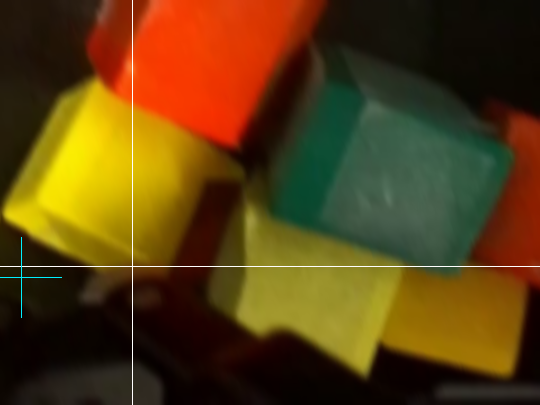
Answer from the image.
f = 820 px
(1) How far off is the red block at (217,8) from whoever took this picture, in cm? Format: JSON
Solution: {"estimate_cm": 14.2}
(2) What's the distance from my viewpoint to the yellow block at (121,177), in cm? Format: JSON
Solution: {"estimate_cm": 15.6}
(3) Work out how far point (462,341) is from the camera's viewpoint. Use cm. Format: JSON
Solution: {"estimate_cm": 16.4}
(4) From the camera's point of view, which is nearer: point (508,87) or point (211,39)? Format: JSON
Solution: {"estimate": "point (211,39)"}
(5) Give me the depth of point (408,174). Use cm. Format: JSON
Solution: {"estimate_cm": 14.0}
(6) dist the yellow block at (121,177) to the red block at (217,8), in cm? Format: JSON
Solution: {"estimate_cm": 3.7}
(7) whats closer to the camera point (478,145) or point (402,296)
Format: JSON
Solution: {"estimate": "point (478,145)"}
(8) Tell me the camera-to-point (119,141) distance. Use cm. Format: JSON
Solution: {"estimate_cm": 15.5}
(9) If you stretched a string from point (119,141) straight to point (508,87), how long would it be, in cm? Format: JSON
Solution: {"estimate_cm": 8.7}
